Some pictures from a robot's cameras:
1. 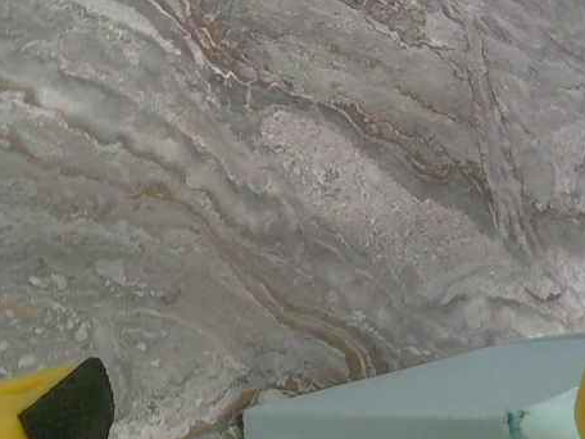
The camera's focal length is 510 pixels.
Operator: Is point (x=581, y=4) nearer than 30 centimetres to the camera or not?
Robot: No
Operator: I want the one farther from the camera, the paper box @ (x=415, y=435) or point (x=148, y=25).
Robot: Point (x=148, y=25)
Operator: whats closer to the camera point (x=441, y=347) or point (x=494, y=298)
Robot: Point (x=441, y=347)
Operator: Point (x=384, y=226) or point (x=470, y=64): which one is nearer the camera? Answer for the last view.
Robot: Point (x=384, y=226)
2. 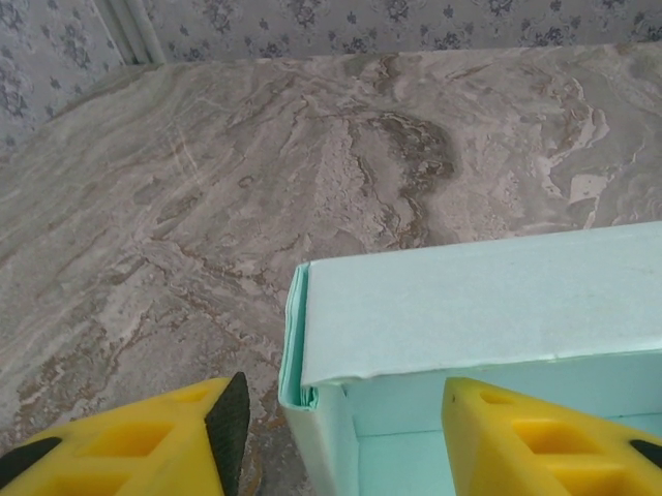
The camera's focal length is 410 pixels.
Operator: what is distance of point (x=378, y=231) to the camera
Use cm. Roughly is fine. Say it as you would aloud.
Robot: Twenty-five centimetres
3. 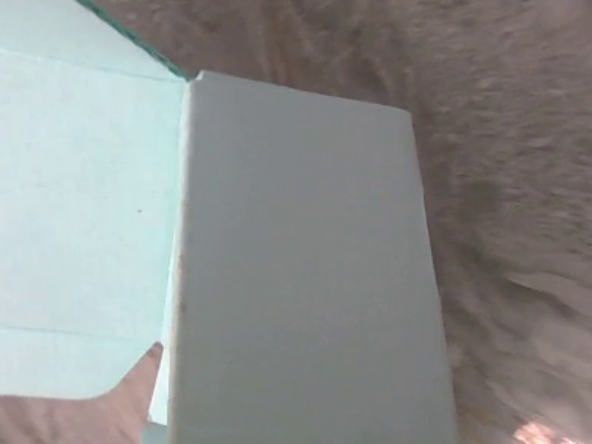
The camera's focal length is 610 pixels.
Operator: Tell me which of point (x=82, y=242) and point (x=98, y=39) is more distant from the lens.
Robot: Point (x=82, y=242)
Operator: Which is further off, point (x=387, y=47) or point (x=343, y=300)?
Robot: Point (x=387, y=47)
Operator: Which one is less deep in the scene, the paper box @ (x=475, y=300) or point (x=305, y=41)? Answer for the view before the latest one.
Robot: The paper box @ (x=475, y=300)
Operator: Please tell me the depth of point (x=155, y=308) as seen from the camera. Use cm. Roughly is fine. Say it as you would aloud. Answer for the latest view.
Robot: Fourteen centimetres
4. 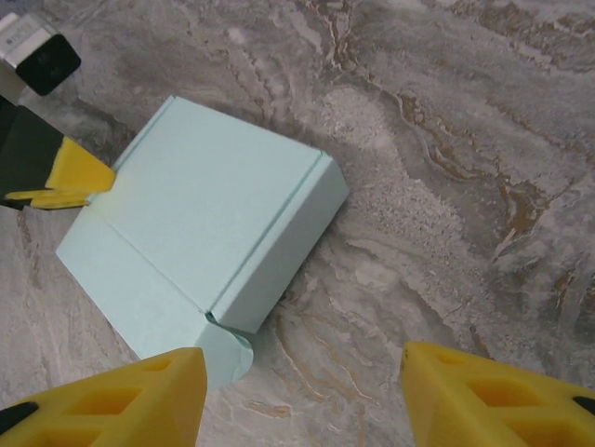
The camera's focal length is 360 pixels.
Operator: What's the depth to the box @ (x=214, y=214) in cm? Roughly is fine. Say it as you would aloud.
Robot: Twenty centimetres
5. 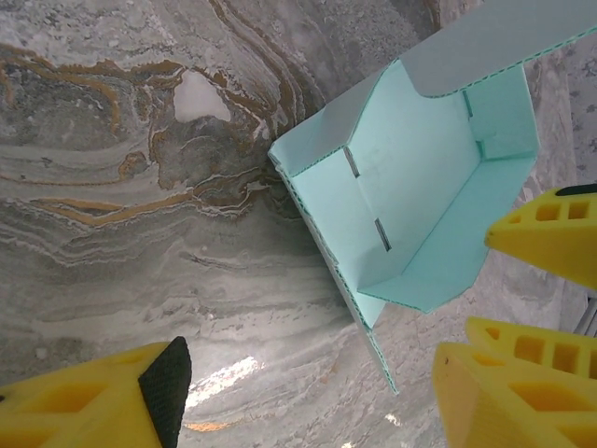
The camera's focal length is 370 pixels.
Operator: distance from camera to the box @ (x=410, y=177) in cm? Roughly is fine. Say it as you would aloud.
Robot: Twenty-one centimetres
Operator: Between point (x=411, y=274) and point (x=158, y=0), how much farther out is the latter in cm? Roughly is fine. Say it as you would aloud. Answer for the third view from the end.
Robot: Fifteen centimetres
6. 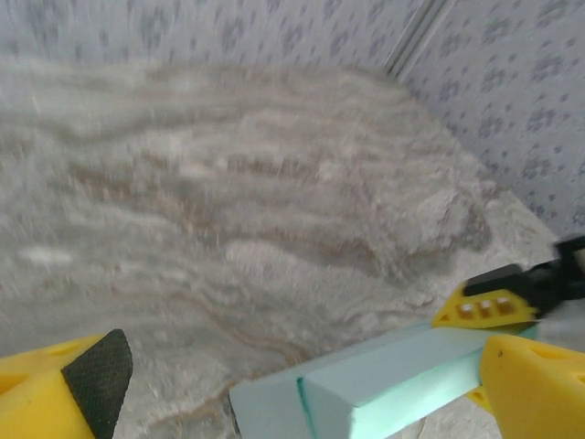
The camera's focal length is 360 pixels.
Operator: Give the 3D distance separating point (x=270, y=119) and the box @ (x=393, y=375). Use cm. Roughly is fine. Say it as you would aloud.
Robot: Thirty-nine centimetres
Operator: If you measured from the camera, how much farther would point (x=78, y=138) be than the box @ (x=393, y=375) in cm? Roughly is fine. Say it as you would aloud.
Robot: Seventeen centimetres
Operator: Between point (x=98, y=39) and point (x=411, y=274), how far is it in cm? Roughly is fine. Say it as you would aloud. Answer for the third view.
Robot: Seven centimetres
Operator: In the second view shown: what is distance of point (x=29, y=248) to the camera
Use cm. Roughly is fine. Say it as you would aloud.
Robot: Twenty-eight centimetres
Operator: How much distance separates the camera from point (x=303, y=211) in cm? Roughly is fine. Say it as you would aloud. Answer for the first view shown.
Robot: Twenty-two centimetres
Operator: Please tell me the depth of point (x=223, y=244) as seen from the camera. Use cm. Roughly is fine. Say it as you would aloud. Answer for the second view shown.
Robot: Twenty-six centimetres
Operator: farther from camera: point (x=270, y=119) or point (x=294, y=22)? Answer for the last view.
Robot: Point (x=294, y=22)
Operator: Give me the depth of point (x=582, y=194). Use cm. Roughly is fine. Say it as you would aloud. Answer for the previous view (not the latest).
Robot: Seventeen centimetres
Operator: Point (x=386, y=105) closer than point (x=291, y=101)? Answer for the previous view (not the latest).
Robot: No
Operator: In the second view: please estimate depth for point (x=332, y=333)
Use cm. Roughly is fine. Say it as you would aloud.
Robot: Nine centimetres
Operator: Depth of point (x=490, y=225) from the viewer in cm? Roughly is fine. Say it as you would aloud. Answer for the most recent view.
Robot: Fifty-three centimetres
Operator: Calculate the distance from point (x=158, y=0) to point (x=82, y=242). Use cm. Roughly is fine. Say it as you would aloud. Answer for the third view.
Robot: Fifteen centimetres
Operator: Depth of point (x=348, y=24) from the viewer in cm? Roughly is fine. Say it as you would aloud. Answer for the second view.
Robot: Fifty centimetres
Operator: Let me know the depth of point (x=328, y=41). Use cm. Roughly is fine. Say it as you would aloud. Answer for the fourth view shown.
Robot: Thirty centimetres
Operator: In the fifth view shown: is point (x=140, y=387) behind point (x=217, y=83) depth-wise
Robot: No
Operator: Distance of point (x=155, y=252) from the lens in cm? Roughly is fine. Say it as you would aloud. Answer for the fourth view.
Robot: Twenty-one centimetres
